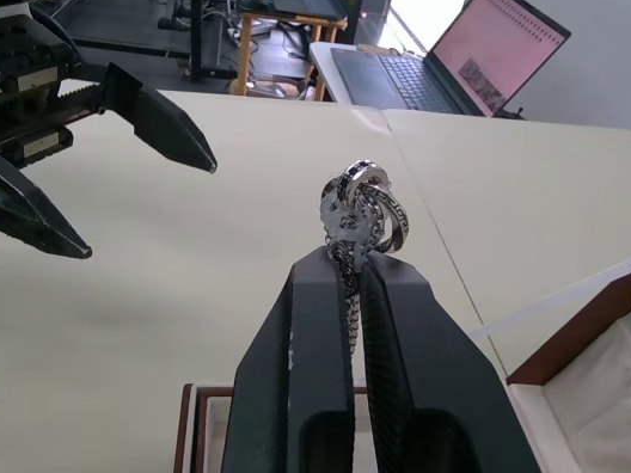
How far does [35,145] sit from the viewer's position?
21.6 centimetres

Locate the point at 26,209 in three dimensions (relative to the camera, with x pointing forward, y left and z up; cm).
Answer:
(16.4, 10.3, 0.9)

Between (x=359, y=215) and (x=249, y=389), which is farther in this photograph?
(x=359, y=215)

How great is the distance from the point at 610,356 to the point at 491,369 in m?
0.194

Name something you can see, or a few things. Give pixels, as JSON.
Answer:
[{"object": "silvery chain", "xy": [360, 207]}]

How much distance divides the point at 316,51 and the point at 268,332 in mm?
1076

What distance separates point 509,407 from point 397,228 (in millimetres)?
49

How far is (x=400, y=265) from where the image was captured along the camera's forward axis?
88 millimetres

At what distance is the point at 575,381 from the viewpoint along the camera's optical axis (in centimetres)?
23.8

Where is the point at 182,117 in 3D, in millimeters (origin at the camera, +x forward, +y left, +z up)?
(226, 65, 58)

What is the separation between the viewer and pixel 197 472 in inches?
7.48

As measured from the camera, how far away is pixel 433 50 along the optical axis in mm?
1069

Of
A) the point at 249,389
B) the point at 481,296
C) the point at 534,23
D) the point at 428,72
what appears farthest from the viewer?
the point at 428,72

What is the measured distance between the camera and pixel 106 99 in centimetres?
23.8

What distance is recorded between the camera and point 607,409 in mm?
219

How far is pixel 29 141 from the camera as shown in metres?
0.212

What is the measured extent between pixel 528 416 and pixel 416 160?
0.336 meters

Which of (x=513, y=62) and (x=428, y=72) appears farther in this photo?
(x=428, y=72)
